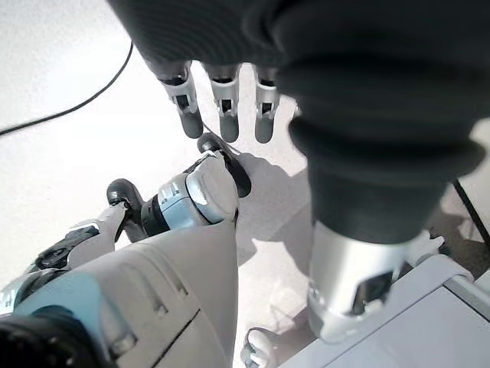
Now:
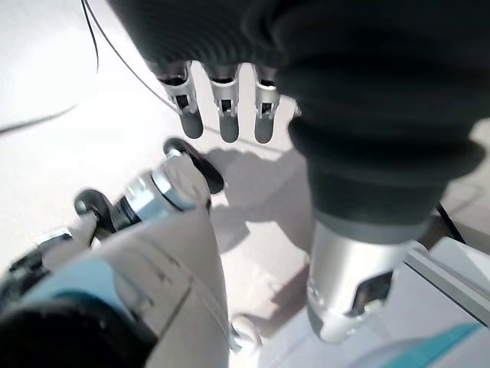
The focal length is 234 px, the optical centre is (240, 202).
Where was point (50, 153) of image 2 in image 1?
[92, 144]
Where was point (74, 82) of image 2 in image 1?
[122, 78]
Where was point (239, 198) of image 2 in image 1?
[267, 202]
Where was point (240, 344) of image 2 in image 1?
[257, 362]
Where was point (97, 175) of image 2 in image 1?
[132, 169]
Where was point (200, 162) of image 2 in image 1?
[231, 162]
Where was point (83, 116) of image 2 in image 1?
[127, 111]
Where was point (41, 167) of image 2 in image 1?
[82, 157]
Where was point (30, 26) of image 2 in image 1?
[88, 24]
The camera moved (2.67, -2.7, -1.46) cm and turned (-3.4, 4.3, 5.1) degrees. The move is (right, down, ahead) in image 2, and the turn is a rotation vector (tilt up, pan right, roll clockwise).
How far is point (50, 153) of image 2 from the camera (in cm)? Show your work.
Match in image 1: (92, 144)
Lens distortion: too large to triangulate
Estimated depth ≈ 56.9 cm
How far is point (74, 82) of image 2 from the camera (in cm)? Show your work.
Match in image 1: (122, 78)
Lens distortion: too large to triangulate
Estimated depth ≈ 53.3 cm
